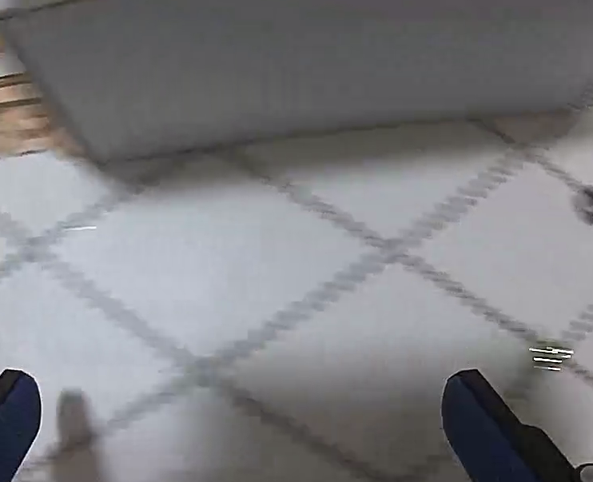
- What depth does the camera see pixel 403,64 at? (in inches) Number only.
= 4.8
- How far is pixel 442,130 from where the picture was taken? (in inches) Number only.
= 6.2
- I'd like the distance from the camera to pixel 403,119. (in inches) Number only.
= 6.0
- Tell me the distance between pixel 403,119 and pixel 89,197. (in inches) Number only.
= 4.0
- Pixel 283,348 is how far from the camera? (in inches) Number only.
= 5.2
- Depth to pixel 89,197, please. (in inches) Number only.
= 5.6
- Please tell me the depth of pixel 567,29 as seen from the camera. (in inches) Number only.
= 4.4
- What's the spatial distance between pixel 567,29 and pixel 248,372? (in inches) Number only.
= 5.1
